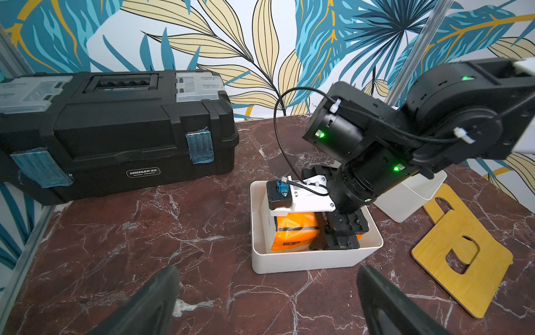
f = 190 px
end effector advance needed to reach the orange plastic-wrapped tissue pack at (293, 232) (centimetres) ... 14.5
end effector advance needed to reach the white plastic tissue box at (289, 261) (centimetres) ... 14.3
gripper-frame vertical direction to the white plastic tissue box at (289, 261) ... down
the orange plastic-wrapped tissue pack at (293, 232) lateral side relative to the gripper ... right
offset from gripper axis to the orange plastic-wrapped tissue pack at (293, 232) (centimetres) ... right 3.9 and down 12.0
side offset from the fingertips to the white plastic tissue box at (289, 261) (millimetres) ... right 35
